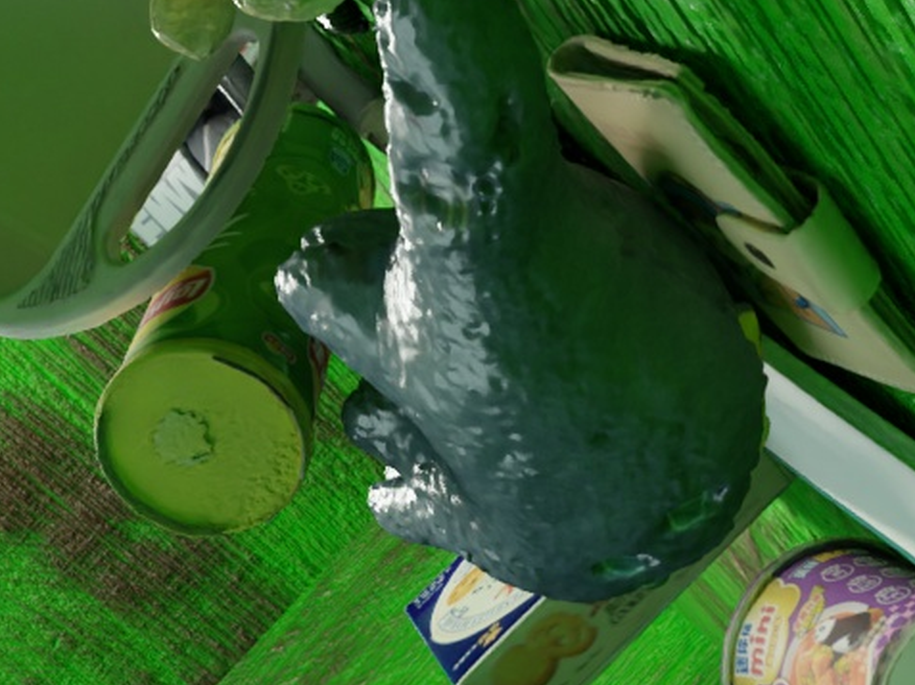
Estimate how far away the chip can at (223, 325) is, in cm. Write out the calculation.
Edges: (354, 131), (152, 520)
Physical size across the view ≈ 16.5 cm
Apparent size = √((354 − 152)² + (520 − 131)²) = 438 px
Focal length ≈ 1760 px
Distance from the camera = focal length × physical size ÷ apparent size = 1760 × 16.5 ÷ 438 = 66.3 cm
